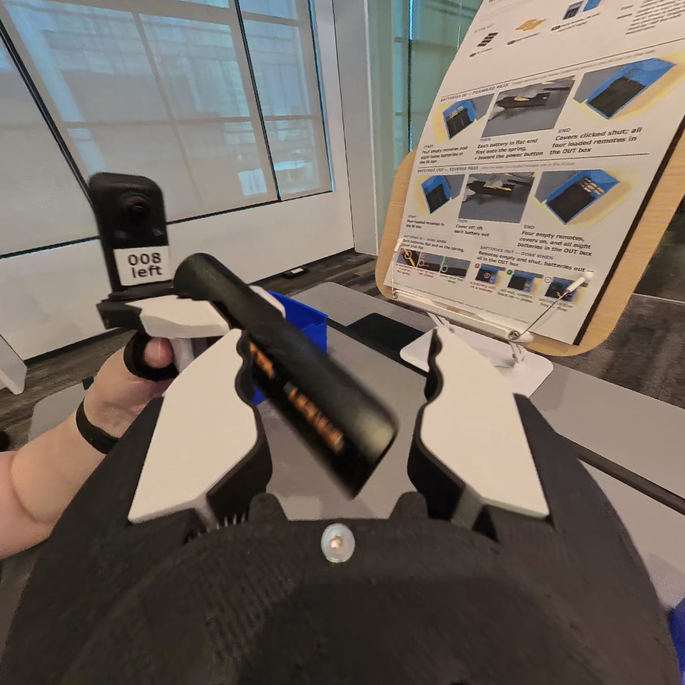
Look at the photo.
Which object lies further away from the lens, the wooden stand at (622, 300) or point (40, 371)?
=> point (40, 371)
Which object, the remote at (285, 367) or point (413, 171), has more distance to the camera?
=> point (413, 171)
what depth is point (256, 489) at
(Unit: mm) A rough figure will do. Digits only.
=> 74
need distance point (40, 371) to the remote at (285, 367)
(Unit: mm) A rough figure will do. Digits only.
=> 2979
distance from camera to point (361, 193)? (Unit: mm) A rough figure will do. Digits only.
=> 3363
What is the depth value of point (249, 170)? (Unit: mm) A rough figure will do. Digits only.
=> 2783
How far does point (607, 163) lie from the point of view of this shot? (Unit: mm) A rough figure will do. Digits only.
=> 284
